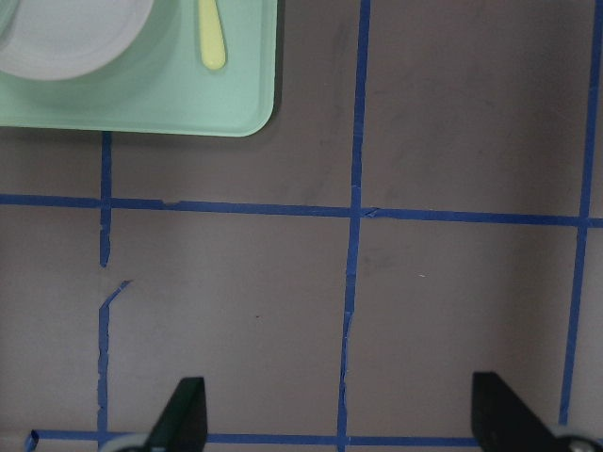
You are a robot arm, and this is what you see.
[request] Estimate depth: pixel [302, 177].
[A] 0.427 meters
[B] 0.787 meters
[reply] [A] 0.427 meters
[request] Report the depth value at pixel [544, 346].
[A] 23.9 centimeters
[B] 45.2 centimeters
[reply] [B] 45.2 centimeters
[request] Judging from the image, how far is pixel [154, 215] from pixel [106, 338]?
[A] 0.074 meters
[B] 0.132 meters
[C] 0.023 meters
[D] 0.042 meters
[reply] [B] 0.132 meters
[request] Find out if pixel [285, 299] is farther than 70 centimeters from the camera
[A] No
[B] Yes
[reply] [A] No
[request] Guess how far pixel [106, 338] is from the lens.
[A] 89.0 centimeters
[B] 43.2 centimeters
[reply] [B] 43.2 centimeters
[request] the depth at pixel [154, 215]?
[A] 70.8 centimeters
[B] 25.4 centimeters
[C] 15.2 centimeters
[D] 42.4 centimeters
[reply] [D] 42.4 centimeters
